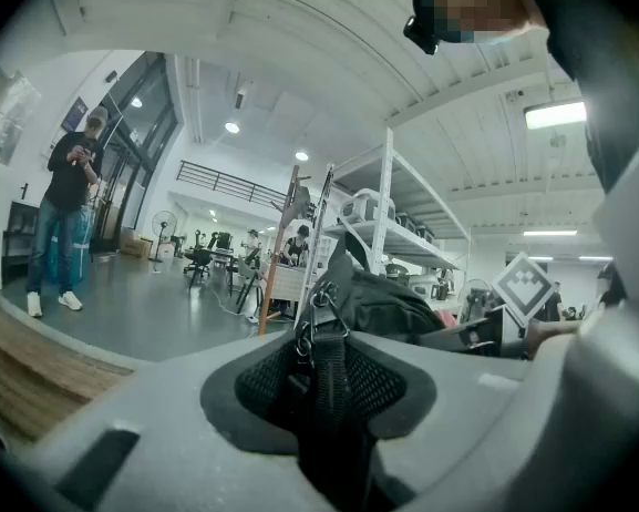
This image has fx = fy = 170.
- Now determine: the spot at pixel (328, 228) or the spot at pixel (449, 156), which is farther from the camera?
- The spot at pixel (449, 156)
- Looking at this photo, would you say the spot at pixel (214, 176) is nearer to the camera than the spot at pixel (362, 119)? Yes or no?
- No
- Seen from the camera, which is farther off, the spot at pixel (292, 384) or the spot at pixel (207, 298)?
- The spot at pixel (207, 298)
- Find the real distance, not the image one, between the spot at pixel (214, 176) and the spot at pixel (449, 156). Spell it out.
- Six hundred seventy-five centimetres
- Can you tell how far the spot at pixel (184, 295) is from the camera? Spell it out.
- Two hundred eighteen centimetres
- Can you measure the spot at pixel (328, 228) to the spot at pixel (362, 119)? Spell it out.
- One hundred forty-six centimetres
